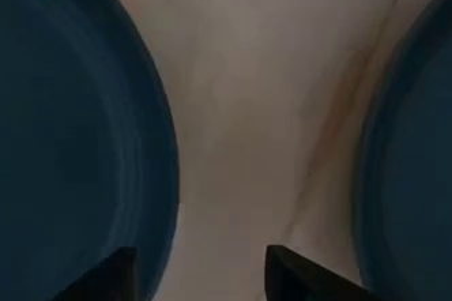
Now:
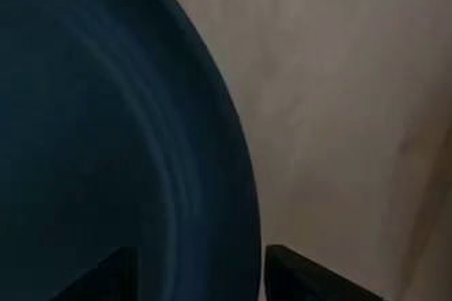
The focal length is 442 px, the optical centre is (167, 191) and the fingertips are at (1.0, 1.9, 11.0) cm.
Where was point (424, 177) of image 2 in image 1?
[314, 137]
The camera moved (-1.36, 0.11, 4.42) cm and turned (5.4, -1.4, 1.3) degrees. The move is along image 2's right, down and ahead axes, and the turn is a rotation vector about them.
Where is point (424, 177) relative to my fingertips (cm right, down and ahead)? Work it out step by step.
Match in image 1: (314, 137)
Lens distortion: small
Corrected for the turn = (314, 137) rotated by (-5.4, 1.4, -1.3) degrees = (324, 175)
Shift in x = 324 - 424 = -100 px
Pixels from centre = 324 - 167 = 157 px
Depth = (focal length * move right - pixels from centre * move ahead) / shift = (442 * (-1.36) - 157 * 4.42) / (-100) = (-601.12 - 693.94) / (-100) = -1295.06 / (-100) = 13.0 cm
Right of the camera = (x - centre x) * depth / focal length = (424 - 167) * 13.0 / 442 = 7.6 cm
Down from the camera = (y - centre y) * depth / focal length = (177 - 191) * 13.0 / 442 = -0.4 cm
Offset = (right, down, depth) - fingertips = (7.6, -0.4, 13.0) - (1.0, 1.9, 11.0) = (6.6, -2.3, 2.0) cm
Between the fingers? no
